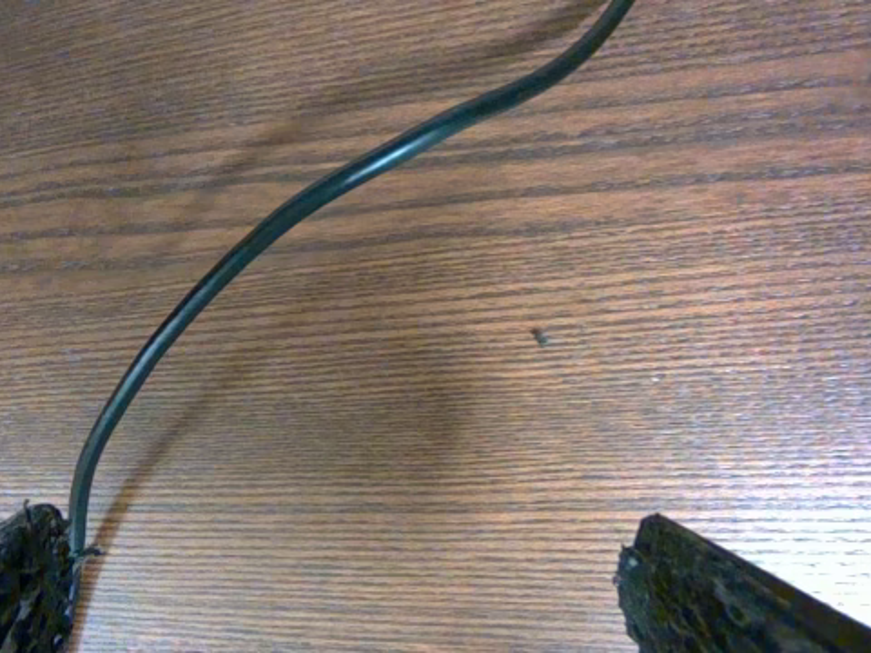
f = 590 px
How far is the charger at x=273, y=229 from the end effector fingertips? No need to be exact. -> 87mm.
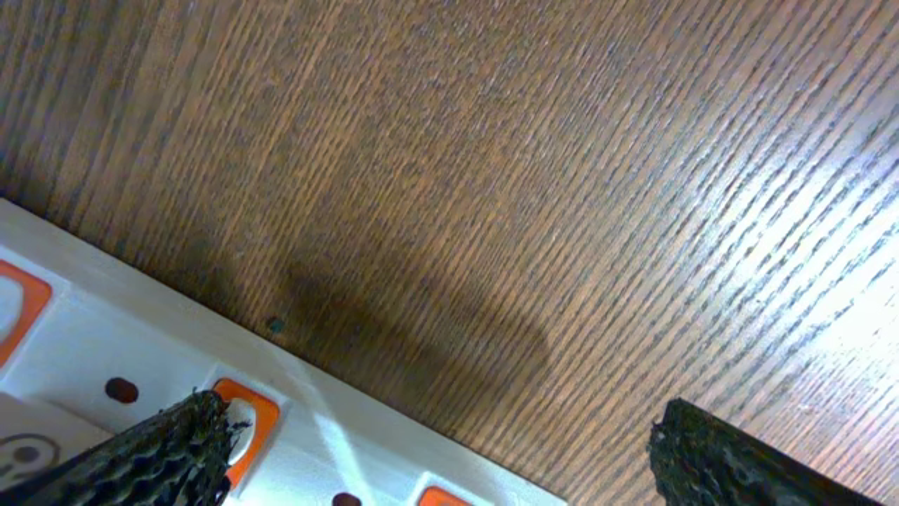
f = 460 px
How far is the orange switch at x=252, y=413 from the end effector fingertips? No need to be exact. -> 43mm.
